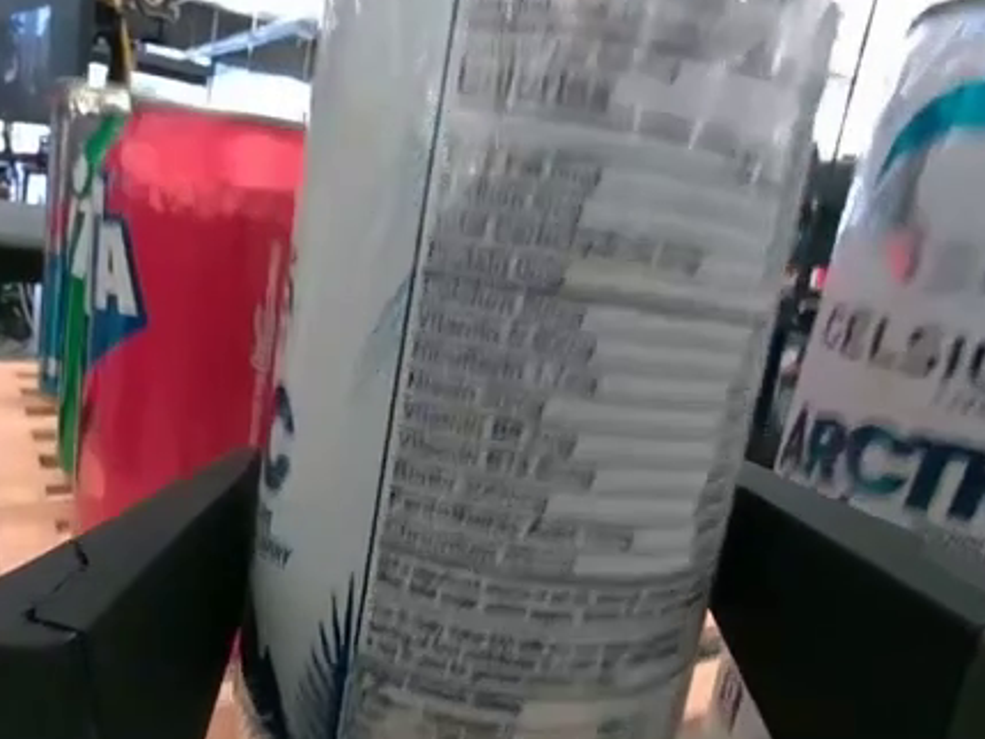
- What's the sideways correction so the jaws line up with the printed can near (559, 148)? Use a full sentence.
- Laterally, the printed can near (559, 148) lies away from the gripper tips by 2 mm right.
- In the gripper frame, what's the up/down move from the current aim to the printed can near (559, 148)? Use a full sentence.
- On the wrist cam picture, the printed can near (559, 148) is away from where the fingers aim, vertically, by 49 mm up.
